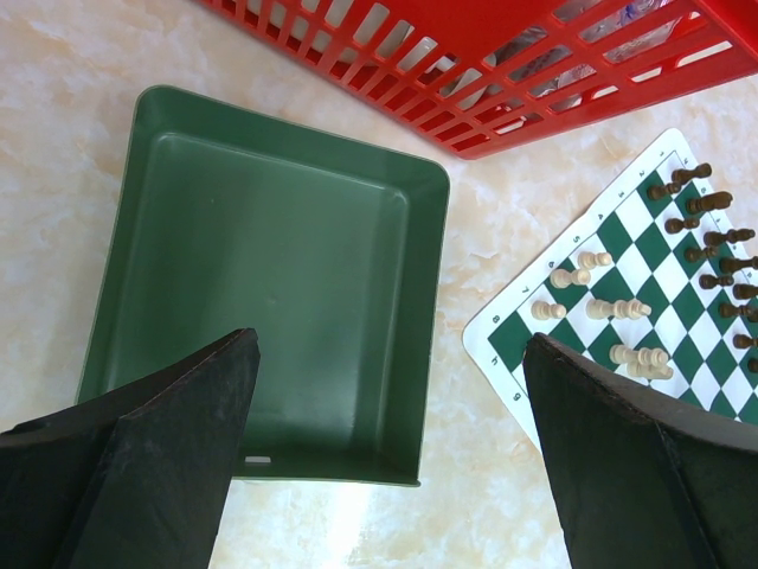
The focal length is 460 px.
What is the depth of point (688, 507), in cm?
6.7
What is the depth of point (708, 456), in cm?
6.2
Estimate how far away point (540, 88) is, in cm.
24.8
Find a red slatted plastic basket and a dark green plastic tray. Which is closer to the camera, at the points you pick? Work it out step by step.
Red slatted plastic basket: pixel (475, 29), depth ≈ 21.9 cm
Dark green plastic tray: pixel (284, 237), depth ≈ 31.4 cm
Comparison: 21.9 < 31.4
Answer: red slatted plastic basket
